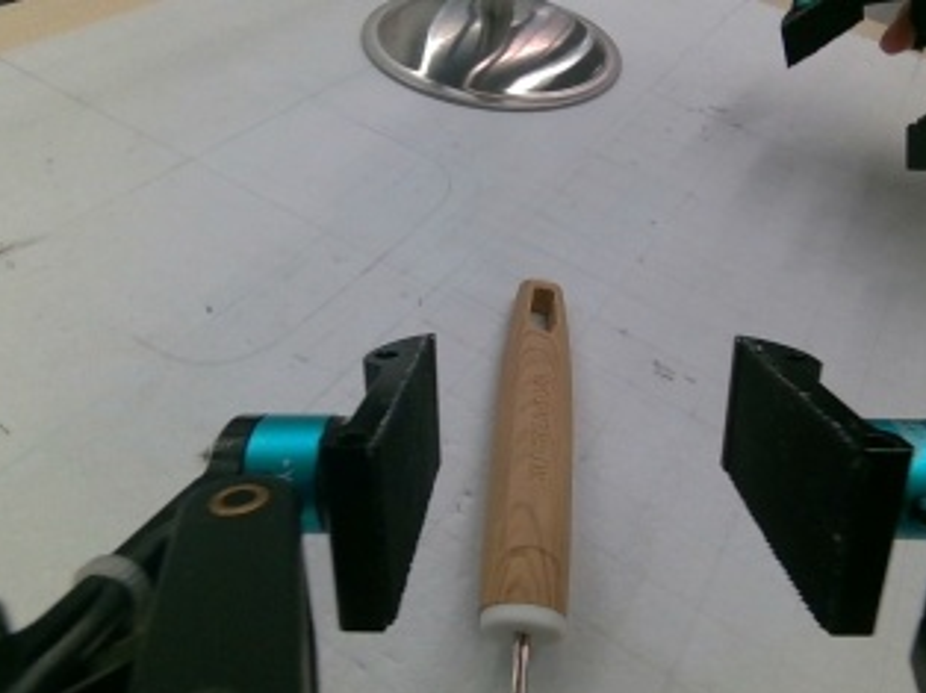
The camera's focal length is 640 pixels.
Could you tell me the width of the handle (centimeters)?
The handle: about 2.1 centimetres.

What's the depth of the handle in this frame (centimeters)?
The handle sits about 17.2 centimetres away.

